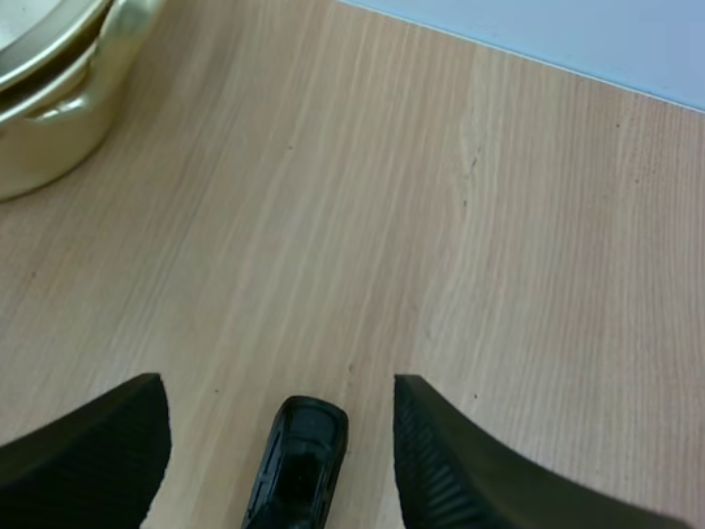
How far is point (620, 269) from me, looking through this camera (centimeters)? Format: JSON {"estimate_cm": 23.9}
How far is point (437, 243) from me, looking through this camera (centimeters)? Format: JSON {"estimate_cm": 22.9}
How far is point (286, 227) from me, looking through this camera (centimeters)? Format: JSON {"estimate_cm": 22.1}
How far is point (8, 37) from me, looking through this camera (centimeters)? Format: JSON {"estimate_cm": 15.3}
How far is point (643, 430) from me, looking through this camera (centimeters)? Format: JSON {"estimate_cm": 21.6}
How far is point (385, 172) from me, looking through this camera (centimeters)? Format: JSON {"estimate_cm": 23.7}
